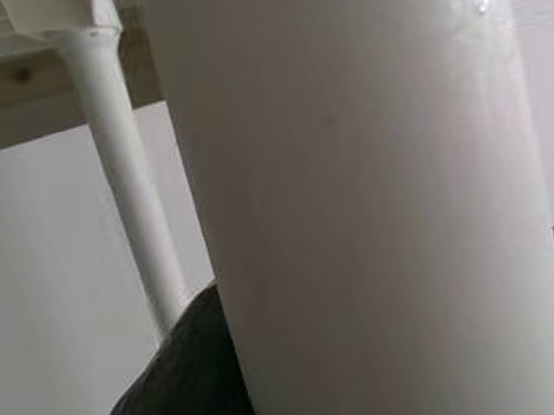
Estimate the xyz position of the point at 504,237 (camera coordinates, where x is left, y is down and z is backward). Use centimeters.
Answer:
(-2.0, 0.3, -5.7)

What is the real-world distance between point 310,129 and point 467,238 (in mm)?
17

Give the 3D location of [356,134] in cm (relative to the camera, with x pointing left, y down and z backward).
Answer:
(-0.7, -0.6, -5.5)

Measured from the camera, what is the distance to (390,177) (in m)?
0.055

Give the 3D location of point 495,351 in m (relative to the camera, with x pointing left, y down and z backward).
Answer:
(-0.019, 0.013, -0.056)

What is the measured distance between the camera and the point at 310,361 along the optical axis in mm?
60

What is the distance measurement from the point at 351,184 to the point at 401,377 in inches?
0.68

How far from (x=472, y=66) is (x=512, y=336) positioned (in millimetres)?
24

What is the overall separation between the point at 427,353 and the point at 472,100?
0.022 metres

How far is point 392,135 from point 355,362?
0.80 inches

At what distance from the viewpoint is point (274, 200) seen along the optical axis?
0.058 meters

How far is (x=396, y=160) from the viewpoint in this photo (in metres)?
0.055

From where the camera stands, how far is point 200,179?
0.064m

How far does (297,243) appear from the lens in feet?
0.191

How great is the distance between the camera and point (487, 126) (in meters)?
0.056

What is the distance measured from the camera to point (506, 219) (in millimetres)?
57

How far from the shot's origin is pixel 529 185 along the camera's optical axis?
5.9 cm
